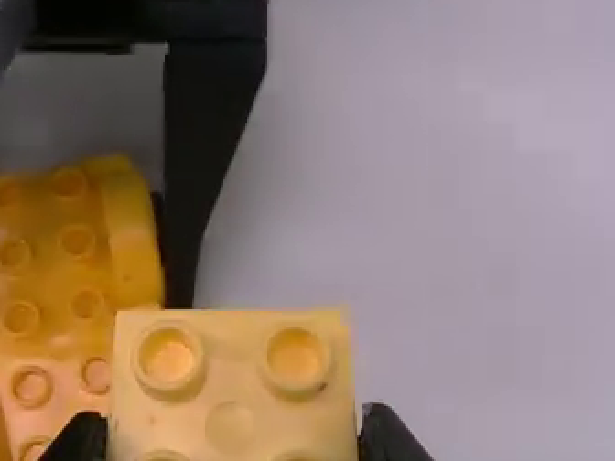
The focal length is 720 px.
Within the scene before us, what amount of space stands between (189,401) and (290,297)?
108 mm

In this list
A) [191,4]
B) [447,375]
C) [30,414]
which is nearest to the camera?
[191,4]

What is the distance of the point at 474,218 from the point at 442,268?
18mm

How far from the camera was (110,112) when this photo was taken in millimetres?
213

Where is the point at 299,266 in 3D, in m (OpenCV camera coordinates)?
(-0.003, 0.010, 0.202)

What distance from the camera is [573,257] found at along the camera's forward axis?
0.695ft

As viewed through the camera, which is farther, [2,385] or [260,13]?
[2,385]

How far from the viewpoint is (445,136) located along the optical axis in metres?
0.221

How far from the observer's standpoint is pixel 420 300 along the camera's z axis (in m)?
0.202

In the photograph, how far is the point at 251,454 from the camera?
8.9cm

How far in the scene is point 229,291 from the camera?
0.198 meters

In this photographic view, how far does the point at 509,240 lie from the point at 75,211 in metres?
0.121

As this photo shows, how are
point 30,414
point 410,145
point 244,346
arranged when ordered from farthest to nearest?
point 410,145
point 30,414
point 244,346

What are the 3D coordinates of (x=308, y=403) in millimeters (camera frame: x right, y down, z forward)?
(0, 22, 93)

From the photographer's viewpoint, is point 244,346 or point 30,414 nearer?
point 244,346

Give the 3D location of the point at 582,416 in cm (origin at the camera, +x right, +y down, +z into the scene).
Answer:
(7.0, 4.8, 19.7)

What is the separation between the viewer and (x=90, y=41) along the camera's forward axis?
13.7 cm

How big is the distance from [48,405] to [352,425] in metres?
0.092

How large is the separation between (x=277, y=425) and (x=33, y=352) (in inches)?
3.60

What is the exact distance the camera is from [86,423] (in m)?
0.086

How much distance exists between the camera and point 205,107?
145mm

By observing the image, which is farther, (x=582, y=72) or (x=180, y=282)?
(x=582, y=72)

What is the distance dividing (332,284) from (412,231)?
0.093 ft
